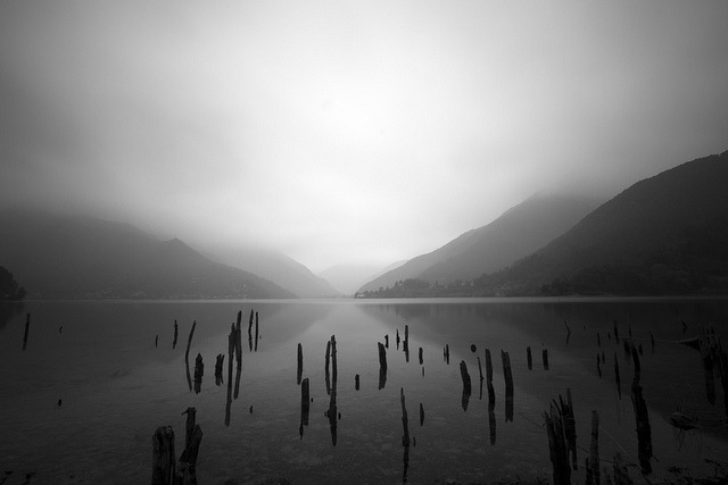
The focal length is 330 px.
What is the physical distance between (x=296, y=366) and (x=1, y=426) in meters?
19.1

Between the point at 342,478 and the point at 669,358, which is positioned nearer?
the point at 342,478

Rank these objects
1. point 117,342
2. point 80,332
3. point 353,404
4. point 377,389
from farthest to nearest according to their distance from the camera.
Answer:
point 80,332, point 117,342, point 377,389, point 353,404

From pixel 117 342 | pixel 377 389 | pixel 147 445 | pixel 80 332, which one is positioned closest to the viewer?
pixel 147 445

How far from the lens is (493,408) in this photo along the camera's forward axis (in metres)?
16.9

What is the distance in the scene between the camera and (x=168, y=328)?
6156 centimetres

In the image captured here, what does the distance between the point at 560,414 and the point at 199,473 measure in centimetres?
1319

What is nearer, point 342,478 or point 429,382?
point 342,478

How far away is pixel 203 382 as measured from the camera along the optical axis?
25.9m

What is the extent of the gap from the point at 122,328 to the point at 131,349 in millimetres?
27948

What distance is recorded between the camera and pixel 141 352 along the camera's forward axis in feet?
124

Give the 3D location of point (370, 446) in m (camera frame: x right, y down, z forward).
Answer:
(0.27, 8.75, 14.28)

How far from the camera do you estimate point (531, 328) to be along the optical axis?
56094 millimetres

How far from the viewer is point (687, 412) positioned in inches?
689

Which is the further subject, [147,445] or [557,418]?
[147,445]

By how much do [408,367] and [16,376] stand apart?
32.1 metres

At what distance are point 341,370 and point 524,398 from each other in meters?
15.3

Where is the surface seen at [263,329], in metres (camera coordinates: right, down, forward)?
(-18.87, 16.42, 62.69)

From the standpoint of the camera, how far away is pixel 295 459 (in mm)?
13117

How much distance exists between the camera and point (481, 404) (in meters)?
19.9

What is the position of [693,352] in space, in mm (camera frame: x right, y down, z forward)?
(33117, 11096, 33625)

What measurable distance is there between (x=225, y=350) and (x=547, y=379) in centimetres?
3258

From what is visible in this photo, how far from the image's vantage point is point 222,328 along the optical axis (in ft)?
205
